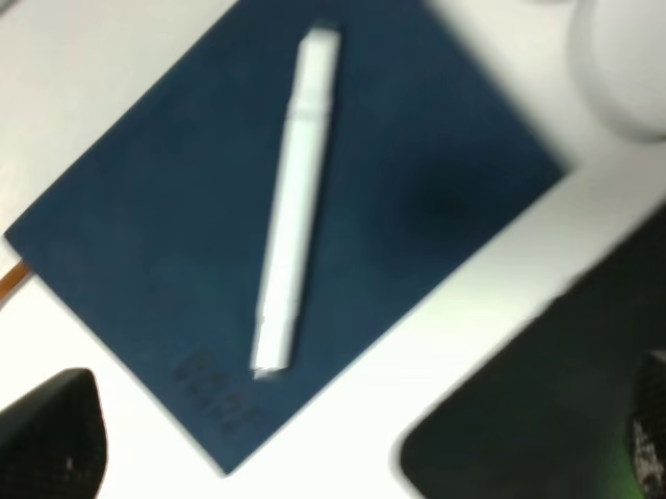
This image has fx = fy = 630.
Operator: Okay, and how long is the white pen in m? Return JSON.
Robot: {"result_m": 0.172}
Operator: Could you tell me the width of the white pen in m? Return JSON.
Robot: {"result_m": 0.020}
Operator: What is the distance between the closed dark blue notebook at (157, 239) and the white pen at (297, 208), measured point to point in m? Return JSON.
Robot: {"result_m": 0.071}
